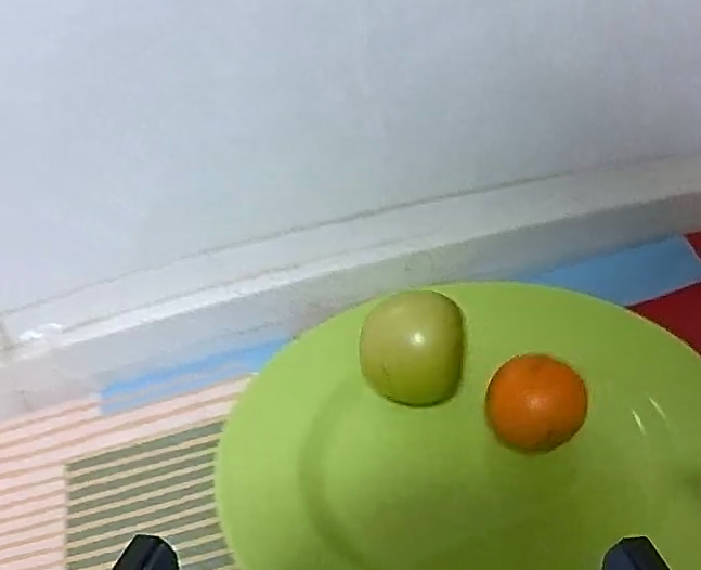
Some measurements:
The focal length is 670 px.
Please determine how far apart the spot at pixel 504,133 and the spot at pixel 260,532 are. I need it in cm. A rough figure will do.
23cm
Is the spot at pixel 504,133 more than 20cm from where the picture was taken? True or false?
true
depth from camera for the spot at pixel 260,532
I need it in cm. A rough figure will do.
23cm
